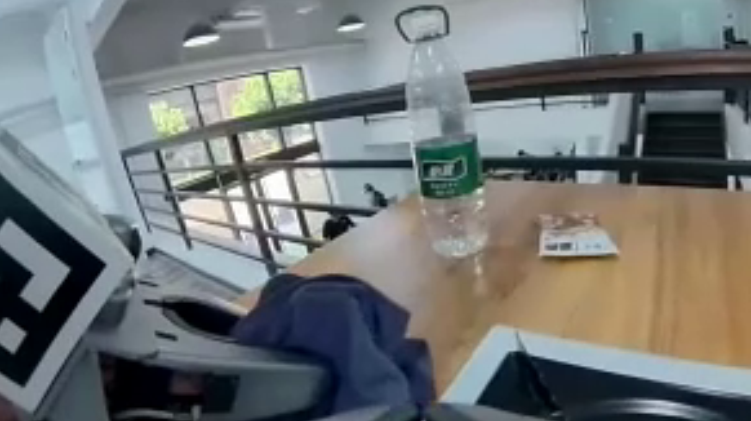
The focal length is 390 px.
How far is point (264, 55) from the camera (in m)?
5.48
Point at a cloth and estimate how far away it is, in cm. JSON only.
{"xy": [341, 324], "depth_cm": 18.8}
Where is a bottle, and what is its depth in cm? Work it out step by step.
Position in the image: (440, 99)
Edge pixels: (412, 135), (474, 127)
Apparent size = √((474 − 412)² + (135 − 127)²) = 63 px
True size ≈ 7.9 cm
Depth = focal length × true size / apparent size = 390 × 7.9 / 63 = 48.9 cm
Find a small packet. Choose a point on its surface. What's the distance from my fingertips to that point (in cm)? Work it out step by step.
Where the fingertips would meet: at (408, 393), depth ≈ 10.7 cm
Small packet: at (566, 236), depth ≈ 49.3 cm
Ahead = object depth − fingertip depth = 49.3 − 10.7 = 38.6 cm
Right of the fingertips ≈ 18.2 cm
Down from the fingertips ≈ -1.8 cm
Straight-line distance = √(ahead² + right² + down²) = √(38.6² + 18.2² + (-1.8)²) = 42.7 cm
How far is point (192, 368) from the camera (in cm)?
13.1
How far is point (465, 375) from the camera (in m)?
0.23
